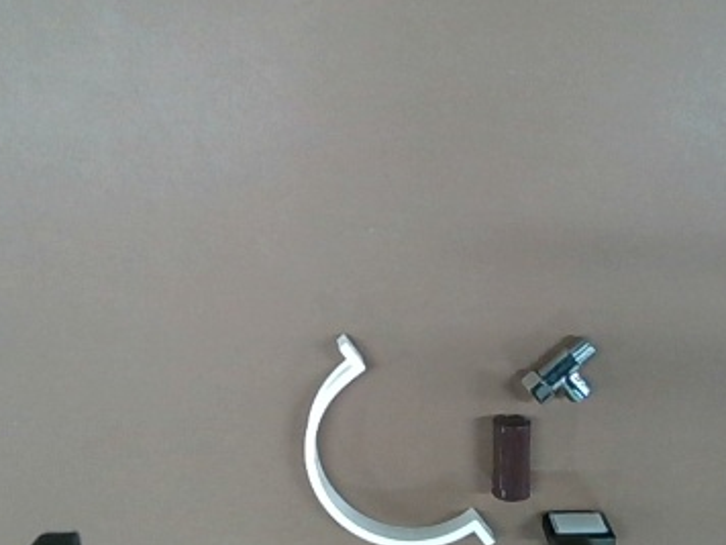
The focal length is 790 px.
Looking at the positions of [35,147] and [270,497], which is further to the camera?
[270,497]

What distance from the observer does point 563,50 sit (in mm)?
578

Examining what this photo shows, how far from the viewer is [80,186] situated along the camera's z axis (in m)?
0.590

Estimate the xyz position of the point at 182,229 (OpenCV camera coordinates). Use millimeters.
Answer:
(-136, -32, 595)

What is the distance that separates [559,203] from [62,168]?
0.372m

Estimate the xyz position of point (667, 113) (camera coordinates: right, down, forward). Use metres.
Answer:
(0.226, -0.118, 0.586)

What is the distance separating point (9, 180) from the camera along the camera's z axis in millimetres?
589

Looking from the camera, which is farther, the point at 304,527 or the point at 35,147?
the point at 304,527

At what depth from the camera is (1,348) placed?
60.8 centimetres

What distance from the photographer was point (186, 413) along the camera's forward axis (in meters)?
0.616

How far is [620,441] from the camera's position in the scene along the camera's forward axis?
62.2 cm

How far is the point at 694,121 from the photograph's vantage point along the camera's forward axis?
586mm

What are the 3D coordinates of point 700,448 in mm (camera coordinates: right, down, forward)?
(268, 140, 624)

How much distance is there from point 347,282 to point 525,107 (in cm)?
18.5

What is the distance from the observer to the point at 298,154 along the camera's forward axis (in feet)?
1.929

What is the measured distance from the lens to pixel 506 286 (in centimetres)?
60.3

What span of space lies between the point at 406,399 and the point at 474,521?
0.108m

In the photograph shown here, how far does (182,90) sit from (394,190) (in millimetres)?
172

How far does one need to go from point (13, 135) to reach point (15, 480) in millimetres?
270

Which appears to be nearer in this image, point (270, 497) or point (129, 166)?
point (129, 166)

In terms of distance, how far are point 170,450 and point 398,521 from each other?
0.624 feet
